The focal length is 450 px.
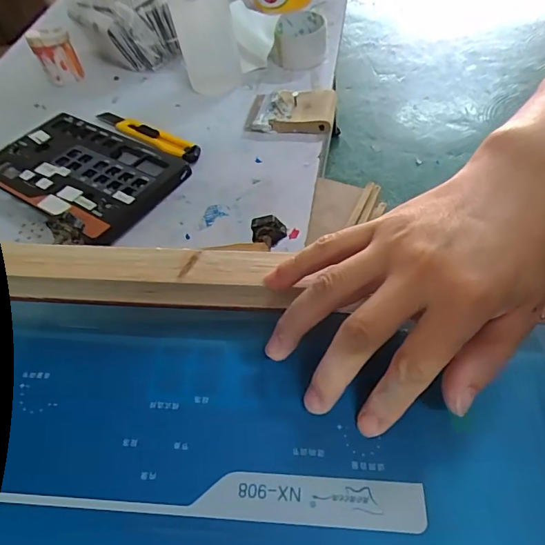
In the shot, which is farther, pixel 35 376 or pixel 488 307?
pixel 35 376

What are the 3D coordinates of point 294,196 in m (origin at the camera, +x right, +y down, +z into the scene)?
(0.026, -0.087, 0.511)

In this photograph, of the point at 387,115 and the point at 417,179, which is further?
the point at 387,115

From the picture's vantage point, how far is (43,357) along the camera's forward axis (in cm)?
29.1

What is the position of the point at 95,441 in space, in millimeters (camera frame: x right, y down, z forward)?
(-103, 98, 260)

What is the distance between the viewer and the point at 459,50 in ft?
6.238

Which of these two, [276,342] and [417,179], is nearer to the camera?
[276,342]

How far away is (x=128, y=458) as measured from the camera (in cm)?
25.3

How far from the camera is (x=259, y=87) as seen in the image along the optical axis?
0.652 m

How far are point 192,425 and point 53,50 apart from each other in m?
0.654

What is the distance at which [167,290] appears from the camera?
0.975 ft

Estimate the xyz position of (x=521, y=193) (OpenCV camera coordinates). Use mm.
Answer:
(135, -43, 243)

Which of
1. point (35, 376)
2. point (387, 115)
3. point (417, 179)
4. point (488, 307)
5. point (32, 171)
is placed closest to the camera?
point (488, 307)

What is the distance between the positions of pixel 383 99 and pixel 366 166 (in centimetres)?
39.0

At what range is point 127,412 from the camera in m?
0.268

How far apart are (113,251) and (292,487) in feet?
0.618

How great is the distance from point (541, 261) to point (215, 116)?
1.634 ft

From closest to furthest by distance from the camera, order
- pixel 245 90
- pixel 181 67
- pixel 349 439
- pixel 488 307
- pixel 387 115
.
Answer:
pixel 488 307 → pixel 349 439 → pixel 245 90 → pixel 181 67 → pixel 387 115

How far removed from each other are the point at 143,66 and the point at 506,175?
2.053 ft

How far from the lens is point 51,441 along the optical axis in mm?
260

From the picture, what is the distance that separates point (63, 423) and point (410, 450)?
20.2 cm

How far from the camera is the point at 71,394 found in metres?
0.277

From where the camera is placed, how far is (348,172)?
1.555m
